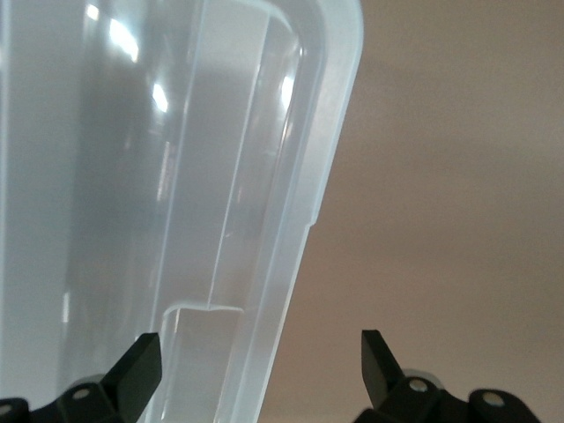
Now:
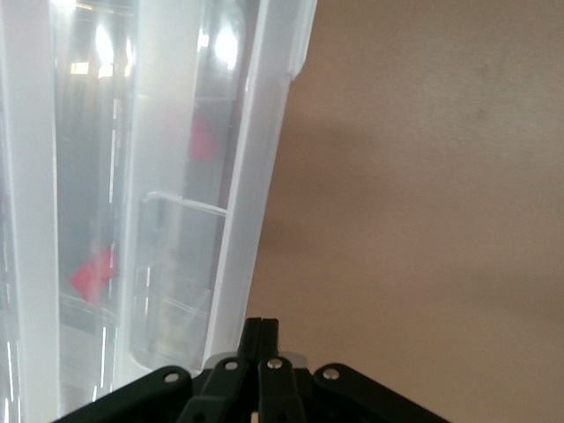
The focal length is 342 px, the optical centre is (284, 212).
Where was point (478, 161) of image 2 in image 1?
[188, 184]
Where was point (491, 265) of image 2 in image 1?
[218, 268]
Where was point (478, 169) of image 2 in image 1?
[190, 190]
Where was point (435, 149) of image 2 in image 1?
[150, 175]
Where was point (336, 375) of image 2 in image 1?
on the gripper
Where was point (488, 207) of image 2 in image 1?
[205, 221]
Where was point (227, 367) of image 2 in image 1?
on the gripper
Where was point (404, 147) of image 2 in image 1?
[121, 174]
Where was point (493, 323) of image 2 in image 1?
[230, 314]
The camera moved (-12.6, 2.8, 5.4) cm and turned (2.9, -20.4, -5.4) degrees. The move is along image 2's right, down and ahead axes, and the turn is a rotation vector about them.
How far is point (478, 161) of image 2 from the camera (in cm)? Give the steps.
Same point in image 1: (188, 184)
Lens distortion: small
With the camera's turn undone = (188, 184) rotated by (-2.9, 20.4, 5.4) degrees = (314, 199)
Disparity in x = 314 - 478 = -164 px
Pixels from centre = 314 - 284 = 30 px
Depth = (focal length · move right - pixels from centre · move ahead) / disparity = (342 · (-12.6) - 30 · 5.4) / (-164) = (-4309.2 - 162) / (-164) = -4471.2 / (-164) = 27.3 cm
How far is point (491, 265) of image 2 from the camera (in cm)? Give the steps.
Same point in image 1: (218, 268)
Lens distortion: small
With the camera's turn undone = (218, 268) rotated by (-2.9, 20.4, 5.4) degrees = (335, 285)
Disparity in x = 335 - 491 = -156 px
Pixels from centre = 335 - 284 = 51 px
Depth = (focal length · move right - pixels from centre · move ahead) / disparity = (342 · (-12.6) - 51 · 5.4) / (-156) = (-4309.2 - 275.4) / (-156) = -4584.6 / (-156) = 29.4 cm
